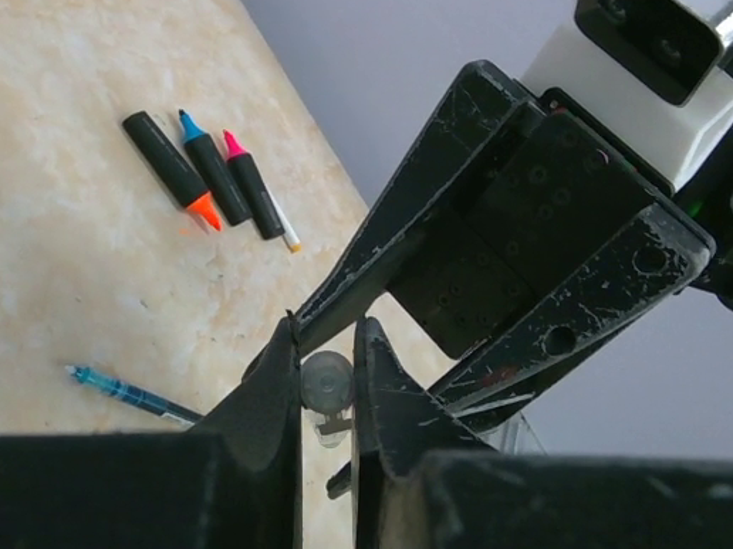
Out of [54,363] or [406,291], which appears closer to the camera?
[406,291]

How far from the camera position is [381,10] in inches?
27.00

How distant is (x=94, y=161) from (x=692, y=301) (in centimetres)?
63.4

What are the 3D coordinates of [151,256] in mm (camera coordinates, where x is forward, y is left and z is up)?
(387, 138, 12)

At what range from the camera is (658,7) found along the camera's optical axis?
0.15 m

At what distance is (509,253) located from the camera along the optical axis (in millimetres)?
202

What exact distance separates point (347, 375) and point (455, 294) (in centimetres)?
10.8

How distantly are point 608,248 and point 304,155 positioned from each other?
0.49m

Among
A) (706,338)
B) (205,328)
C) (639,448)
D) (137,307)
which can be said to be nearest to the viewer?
(137,307)

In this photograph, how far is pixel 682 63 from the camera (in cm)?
15.8

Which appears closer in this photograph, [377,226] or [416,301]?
[377,226]

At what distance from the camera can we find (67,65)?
39.4cm

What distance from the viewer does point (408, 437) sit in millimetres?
80

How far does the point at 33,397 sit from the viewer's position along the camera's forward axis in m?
0.28

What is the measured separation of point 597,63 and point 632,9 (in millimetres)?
25

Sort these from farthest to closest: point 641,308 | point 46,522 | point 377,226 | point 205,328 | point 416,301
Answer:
1. point 205,328
2. point 416,301
3. point 377,226
4. point 641,308
5. point 46,522

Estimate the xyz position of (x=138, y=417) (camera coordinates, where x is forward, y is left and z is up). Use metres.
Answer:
(0.328, 0.124, -0.078)

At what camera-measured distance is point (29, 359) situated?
28.9 cm

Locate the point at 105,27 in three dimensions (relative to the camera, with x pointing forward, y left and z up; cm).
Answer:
(44.6, 19.8, 18.7)

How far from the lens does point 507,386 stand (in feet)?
0.62

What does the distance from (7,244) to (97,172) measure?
0.292 feet

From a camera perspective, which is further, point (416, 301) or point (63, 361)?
point (63, 361)

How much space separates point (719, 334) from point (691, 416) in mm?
110
